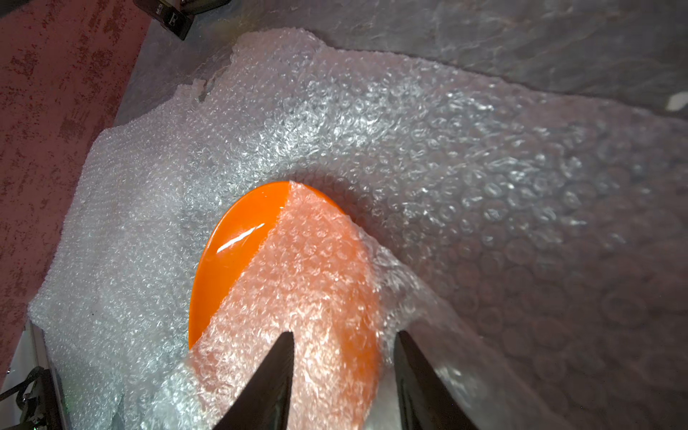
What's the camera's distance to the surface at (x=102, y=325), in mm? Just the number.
278
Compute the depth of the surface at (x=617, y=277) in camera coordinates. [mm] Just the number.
87
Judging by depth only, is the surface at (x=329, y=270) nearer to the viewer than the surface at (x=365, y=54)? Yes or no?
yes
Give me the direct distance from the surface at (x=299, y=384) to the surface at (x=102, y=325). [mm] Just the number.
297
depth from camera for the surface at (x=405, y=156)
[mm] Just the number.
139
